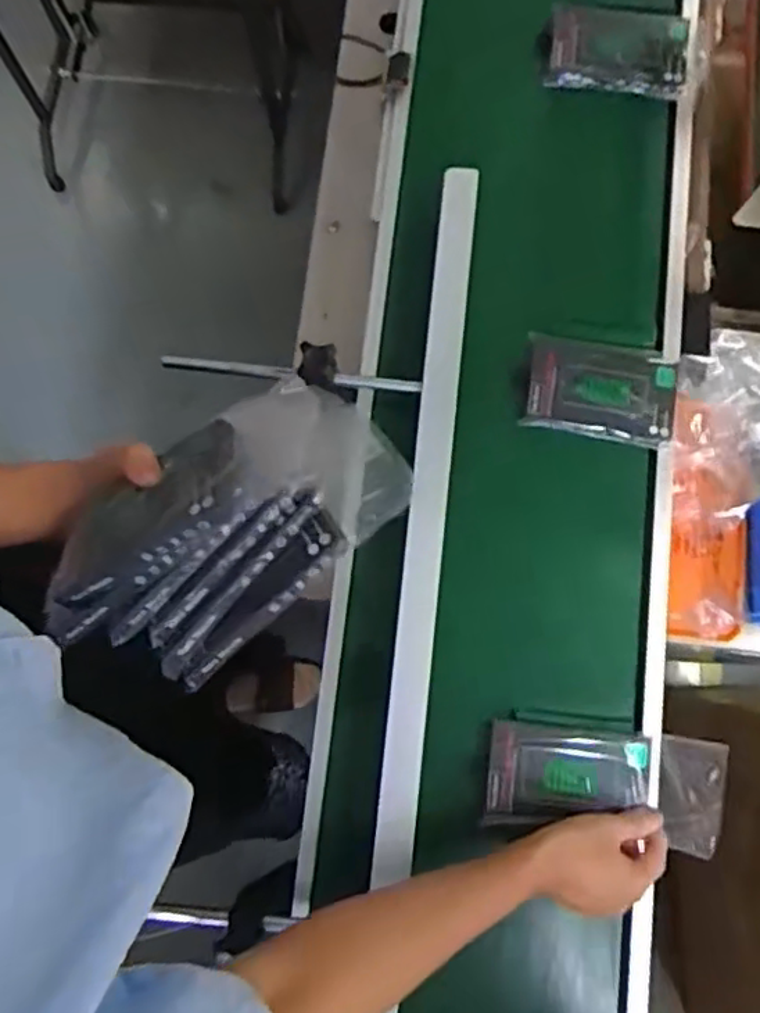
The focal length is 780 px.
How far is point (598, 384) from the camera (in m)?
0.724
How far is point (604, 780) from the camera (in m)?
0.629
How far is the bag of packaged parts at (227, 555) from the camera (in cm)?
47.3
